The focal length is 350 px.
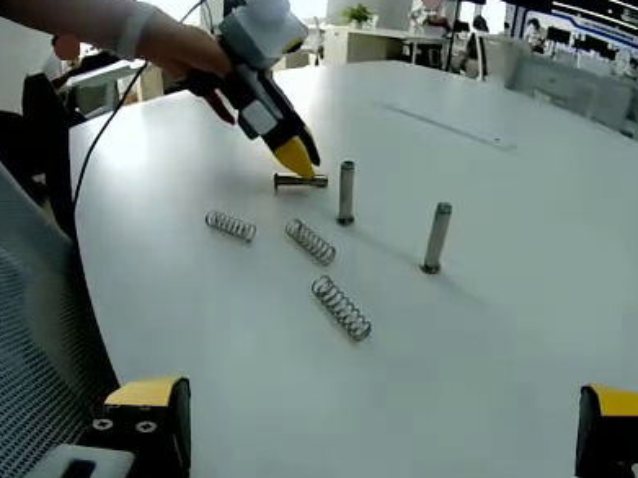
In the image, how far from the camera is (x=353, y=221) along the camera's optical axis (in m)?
0.32

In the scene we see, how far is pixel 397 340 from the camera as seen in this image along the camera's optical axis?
0.694 feet

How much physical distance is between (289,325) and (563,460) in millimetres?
192

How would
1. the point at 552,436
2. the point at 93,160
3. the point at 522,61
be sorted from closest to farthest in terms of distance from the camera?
1. the point at 552,436
2. the point at 93,160
3. the point at 522,61

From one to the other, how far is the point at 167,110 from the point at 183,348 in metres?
0.60

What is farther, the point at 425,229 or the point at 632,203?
the point at 632,203

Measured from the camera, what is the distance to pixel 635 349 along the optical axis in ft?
0.57

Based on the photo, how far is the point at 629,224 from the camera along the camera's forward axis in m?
0.31

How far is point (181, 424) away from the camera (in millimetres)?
91

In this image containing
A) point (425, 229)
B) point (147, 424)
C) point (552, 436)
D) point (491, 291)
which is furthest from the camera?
point (425, 229)

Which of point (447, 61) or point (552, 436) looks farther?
point (447, 61)

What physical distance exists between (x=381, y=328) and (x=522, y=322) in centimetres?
10.5

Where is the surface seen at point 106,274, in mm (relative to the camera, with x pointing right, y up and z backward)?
(-185, -32, -258)

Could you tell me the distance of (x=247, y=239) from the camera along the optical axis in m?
0.30

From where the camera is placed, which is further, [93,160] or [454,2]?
[454,2]

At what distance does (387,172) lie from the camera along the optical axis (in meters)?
0.40

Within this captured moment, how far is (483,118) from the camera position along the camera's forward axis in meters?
0.62

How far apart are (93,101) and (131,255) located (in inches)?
103.26

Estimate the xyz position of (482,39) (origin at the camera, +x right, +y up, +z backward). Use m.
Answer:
(0.905, 1.157, -1.597)

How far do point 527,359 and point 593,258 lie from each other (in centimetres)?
16.4

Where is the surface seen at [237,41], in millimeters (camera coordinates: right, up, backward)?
(-82, 178, -276)

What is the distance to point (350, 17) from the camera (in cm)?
377.3

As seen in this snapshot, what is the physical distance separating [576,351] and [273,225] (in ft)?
0.89
